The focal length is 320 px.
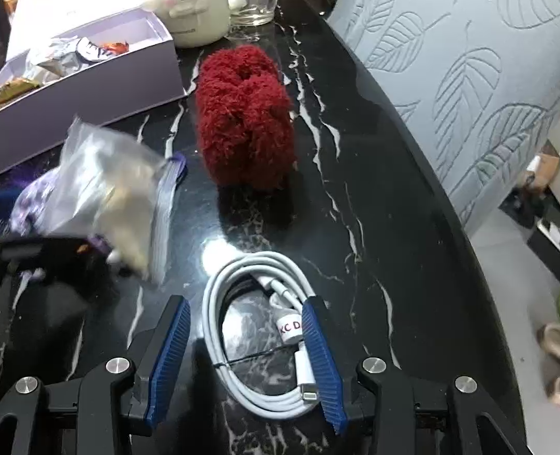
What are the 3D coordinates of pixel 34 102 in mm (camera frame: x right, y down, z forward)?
(-200, -103, 190)

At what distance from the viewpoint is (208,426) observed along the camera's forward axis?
0.365 feet

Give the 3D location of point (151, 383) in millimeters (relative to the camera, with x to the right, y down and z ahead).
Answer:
(-31, 40, 69)

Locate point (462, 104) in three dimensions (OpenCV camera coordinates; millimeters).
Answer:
(201, -130, 286)

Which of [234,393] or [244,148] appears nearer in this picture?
[234,393]

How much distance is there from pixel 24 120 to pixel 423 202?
315 mm

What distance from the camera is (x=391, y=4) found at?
373 millimetres

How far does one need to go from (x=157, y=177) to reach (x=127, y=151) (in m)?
0.023

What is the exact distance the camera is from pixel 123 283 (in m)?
0.151

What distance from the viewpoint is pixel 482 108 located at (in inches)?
10.35

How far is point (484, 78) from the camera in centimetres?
25.6

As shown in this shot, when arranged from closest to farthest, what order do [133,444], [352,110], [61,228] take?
[133,444], [61,228], [352,110]

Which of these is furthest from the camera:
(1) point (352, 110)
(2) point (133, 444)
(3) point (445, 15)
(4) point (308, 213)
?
(3) point (445, 15)

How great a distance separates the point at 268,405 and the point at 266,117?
4.93 inches

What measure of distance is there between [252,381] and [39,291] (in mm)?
133

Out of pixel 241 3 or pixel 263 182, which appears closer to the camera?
pixel 263 182

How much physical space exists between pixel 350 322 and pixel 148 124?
0.215 metres

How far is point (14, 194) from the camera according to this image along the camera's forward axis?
149 mm

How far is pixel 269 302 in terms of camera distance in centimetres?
14.7

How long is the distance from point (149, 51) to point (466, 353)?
0.973 ft

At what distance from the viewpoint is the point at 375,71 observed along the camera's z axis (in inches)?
16.40

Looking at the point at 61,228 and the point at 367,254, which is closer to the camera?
the point at 61,228

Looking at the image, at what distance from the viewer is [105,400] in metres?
0.059
